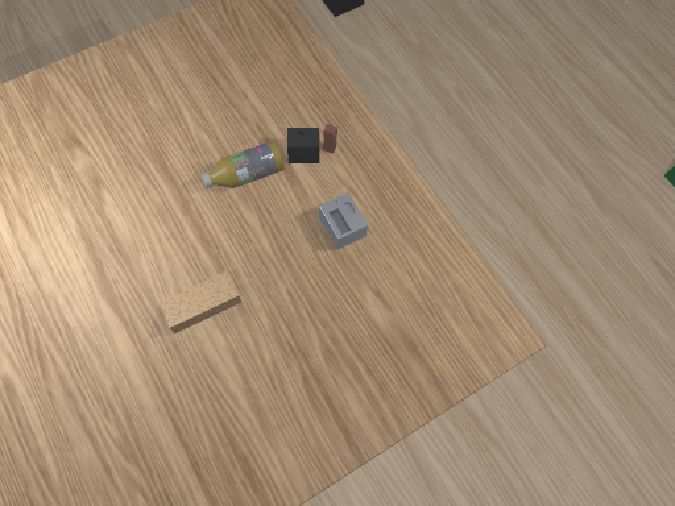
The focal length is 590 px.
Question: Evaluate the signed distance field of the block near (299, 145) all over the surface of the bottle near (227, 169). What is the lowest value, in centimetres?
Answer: 1.7

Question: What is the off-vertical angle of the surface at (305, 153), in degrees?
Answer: 1

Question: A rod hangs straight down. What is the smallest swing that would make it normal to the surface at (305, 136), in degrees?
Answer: 2

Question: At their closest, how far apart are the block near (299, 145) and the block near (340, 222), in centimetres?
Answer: 11.2

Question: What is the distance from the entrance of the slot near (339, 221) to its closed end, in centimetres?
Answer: 2.0

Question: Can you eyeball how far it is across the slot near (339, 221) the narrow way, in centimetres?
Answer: 2.1

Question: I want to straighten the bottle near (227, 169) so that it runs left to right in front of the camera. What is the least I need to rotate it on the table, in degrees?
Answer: 24

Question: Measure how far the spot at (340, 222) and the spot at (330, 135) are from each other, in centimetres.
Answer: 18.4

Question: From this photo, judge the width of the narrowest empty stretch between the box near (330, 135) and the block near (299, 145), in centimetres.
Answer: 0.9

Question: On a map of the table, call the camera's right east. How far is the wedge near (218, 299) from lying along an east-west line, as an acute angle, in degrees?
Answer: 28

